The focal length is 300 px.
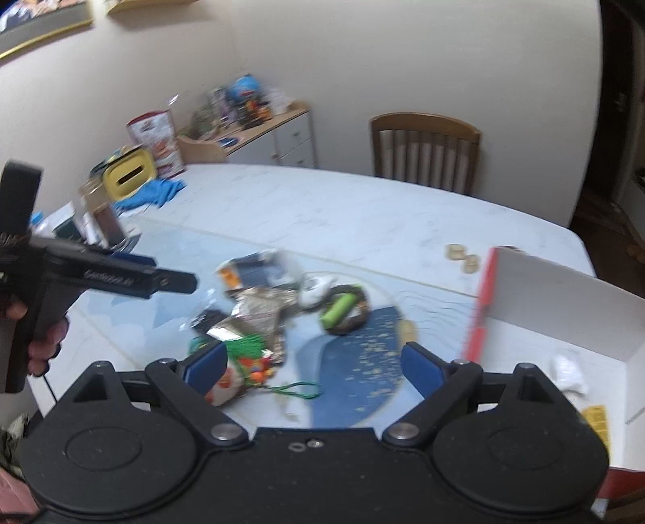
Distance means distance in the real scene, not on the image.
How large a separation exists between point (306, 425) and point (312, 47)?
1.390 meters

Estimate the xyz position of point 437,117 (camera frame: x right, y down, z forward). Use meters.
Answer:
(0.472, -0.618, 0.991)

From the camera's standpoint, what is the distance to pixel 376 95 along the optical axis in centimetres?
109.9

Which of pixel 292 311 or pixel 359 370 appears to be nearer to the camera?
pixel 359 370

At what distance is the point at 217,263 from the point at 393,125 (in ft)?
3.110

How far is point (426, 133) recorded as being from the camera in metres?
1.082

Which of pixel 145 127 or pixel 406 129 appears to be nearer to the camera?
pixel 145 127

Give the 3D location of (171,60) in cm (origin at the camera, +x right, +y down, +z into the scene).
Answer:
(-59.0, -87.7, 88.3)

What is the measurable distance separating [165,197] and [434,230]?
2.248 feet

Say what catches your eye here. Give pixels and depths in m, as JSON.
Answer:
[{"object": "tassel", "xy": [246, 350], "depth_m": 0.338}, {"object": "yellow container", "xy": [129, 173], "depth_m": 0.745}]

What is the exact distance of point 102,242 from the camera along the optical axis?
1.892ft

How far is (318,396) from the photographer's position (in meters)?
0.312

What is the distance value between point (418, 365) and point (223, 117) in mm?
1345

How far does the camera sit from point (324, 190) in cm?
65.2

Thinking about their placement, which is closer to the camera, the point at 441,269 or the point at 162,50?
the point at 441,269

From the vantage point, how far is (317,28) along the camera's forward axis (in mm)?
971

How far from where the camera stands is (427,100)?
101.7 cm

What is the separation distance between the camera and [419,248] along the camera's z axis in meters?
0.473
